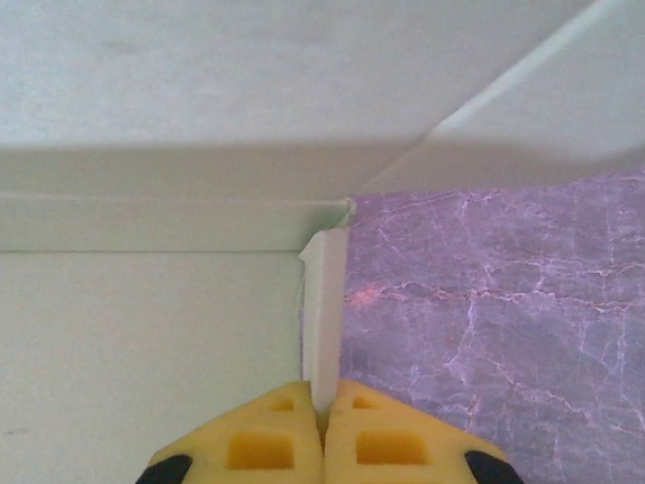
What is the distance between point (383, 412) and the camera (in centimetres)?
7.6

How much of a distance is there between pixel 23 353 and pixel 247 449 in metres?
0.08

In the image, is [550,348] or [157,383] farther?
[550,348]

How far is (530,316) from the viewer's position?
226 millimetres

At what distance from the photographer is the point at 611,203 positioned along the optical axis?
0.772 feet

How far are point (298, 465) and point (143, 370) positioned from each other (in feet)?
0.23

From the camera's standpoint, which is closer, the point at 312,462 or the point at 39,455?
the point at 312,462

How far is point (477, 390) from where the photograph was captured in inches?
8.70

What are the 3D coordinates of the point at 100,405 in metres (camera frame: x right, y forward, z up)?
(-0.059, 0.116, -0.043)

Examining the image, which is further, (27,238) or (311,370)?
(27,238)

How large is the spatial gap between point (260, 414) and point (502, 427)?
0.577ft

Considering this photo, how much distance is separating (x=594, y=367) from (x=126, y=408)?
0.667 feet

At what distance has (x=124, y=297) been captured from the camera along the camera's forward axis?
0.12 metres

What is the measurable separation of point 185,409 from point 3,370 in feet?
0.16

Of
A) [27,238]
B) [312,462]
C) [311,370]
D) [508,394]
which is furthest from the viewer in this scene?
[508,394]

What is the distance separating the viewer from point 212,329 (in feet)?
0.39

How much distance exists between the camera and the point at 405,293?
25.6 cm

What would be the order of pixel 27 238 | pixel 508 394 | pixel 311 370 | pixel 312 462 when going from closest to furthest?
pixel 312 462 < pixel 311 370 < pixel 27 238 < pixel 508 394

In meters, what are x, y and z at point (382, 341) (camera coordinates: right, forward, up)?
(0.034, 0.249, -0.056)

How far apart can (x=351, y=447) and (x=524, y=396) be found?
0.18 metres

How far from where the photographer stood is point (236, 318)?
0.395 ft

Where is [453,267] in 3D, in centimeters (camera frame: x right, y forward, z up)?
(7.5, 25.2, -1.5)

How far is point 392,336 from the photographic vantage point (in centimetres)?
24.8
